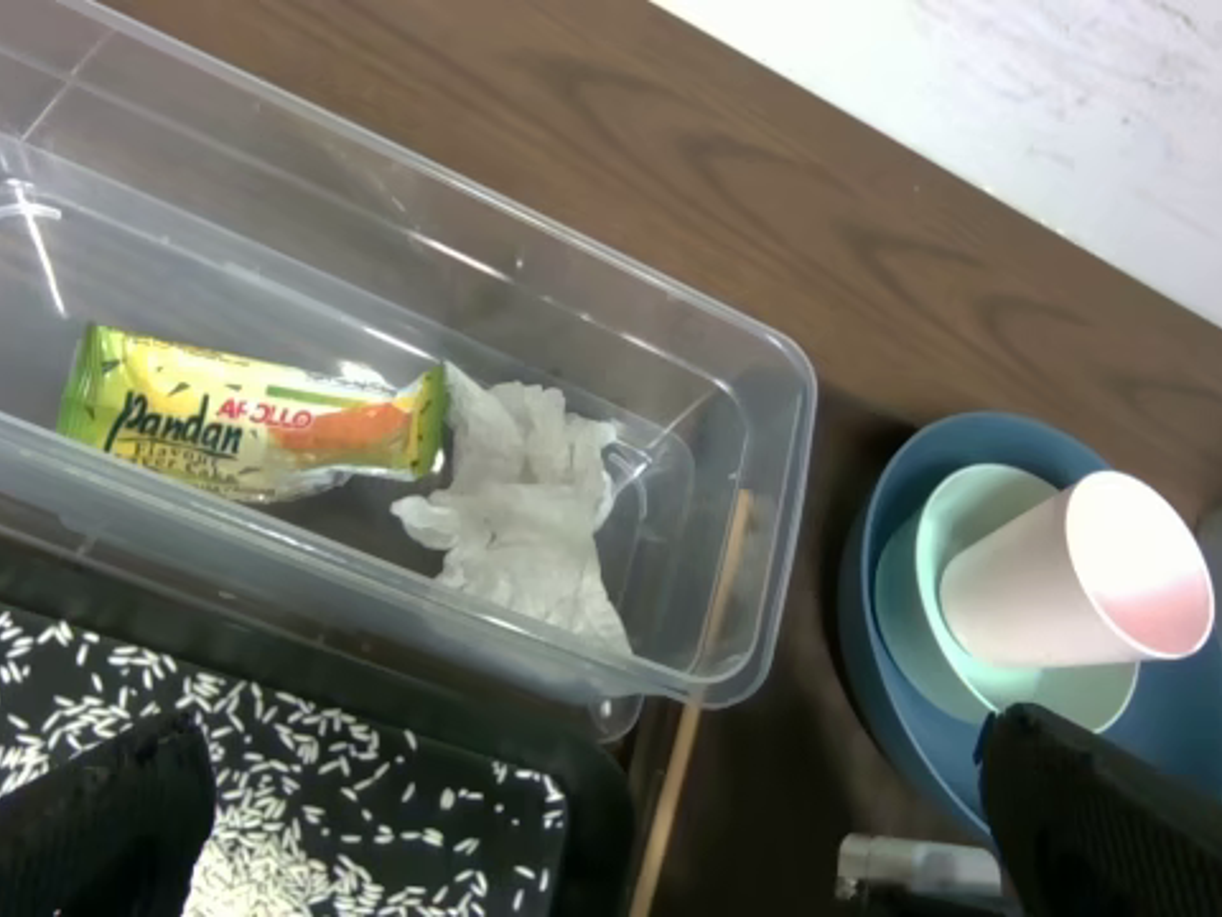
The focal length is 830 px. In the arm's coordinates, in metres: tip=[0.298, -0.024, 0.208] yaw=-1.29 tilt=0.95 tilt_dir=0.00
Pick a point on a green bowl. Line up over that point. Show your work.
Green bowl: at (983, 495)
Spot straight below the gripper: (352, 811)
Gap right in the image ≈ 0.251 m
Gap up in the image ≈ 0.135 m
Image right, in the arm's axes = (cos(yaw), sin(yaw)) = (cos(-1.29), sin(-1.29)) = (0.277, -0.961)
Image up, in the arm's axes = (-sin(yaw), cos(yaw)) = (0.961, 0.277)
Move = gap right * image right + gap up * image up = 0.251 * (0.277, -0.961) + 0.135 * (0.961, 0.277) = (0.199, -0.204) m
Goal = tip + move = (0.298, -0.024) + (0.199, -0.204) = (0.497, -0.228) m
Length of the move = sqrt(0.199^2 + (-0.204)^2) = 0.285 m
Lined up already (within 0.02 m)? 0.285 >= 0.02, so no
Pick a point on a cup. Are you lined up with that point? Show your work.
Cup: at (1080, 589)
Spot straight below the gripper: (352, 811)
Gap right in the image ≈ 0.242 m
Gap up in the image ≈ 0.078 m
Image right, in the arm's axes = (cos(yaw), sin(yaw)) = (cos(-1.29), sin(-1.29)) = (0.277, -0.961)
Image up, in the arm's axes = (-sin(yaw), cos(yaw)) = (0.961, 0.277)
Move = gap right * image right + gap up * image up = 0.242 * (0.277, -0.961) + 0.078 * (0.961, 0.277) = (0.142, -0.211) m
Goal = tip + move = (0.298, -0.024) + (0.142, -0.211) = (0.440, -0.235) m
Length of the move = sqrt(0.142^2 + (-0.211)^2) = 0.254 m
Lined up (within 0.02 m)? 0.254 >= 0.02, so no
